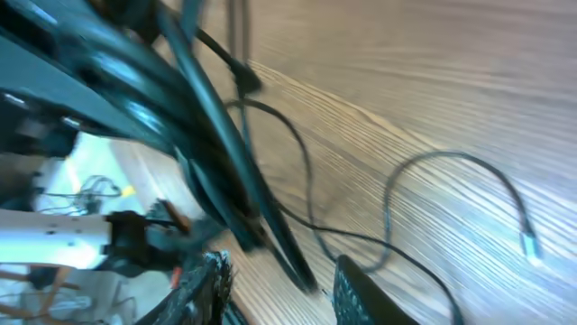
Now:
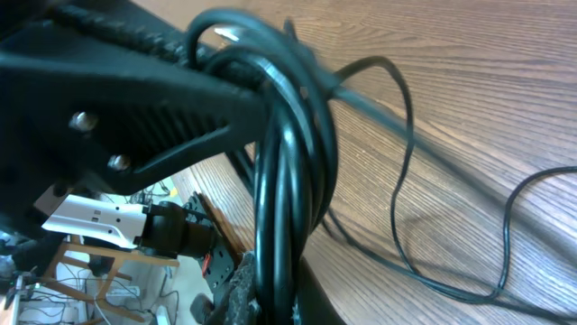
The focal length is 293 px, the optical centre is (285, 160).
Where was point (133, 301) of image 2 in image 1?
[83, 312]
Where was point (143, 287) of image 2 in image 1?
[94, 296]
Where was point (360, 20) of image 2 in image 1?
[331, 22]
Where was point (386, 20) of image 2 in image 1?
[357, 24]
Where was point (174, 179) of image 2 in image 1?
[132, 184]
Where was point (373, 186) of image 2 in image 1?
[351, 193]
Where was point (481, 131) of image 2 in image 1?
[454, 139]
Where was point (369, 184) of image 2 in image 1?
[347, 191]
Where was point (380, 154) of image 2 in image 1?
[357, 161]
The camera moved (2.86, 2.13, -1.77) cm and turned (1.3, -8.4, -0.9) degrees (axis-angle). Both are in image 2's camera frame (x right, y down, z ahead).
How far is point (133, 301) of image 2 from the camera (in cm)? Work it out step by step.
In image 1: (83, 312)
Lens distortion: small
Corrected for the turn = (83, 312) rotated by (-1.3, 8.4, 0.9) degrees = (137, 305)
Parallax in x = 137 - 133 = 4 px, too small to triangulate
Depth ≈ 209.0 cm
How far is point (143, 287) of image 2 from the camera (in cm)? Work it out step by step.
In image 1: (94, 296)
Lens distortion: small
Corrected for the turn = (94, 296) rotated by (-1.3, 8.4, 0.9) degrees = (147, 291)
Parallax in x = 147 - 143 = 4 px, too small to triangulate
Depth ≈ 218.4 cm
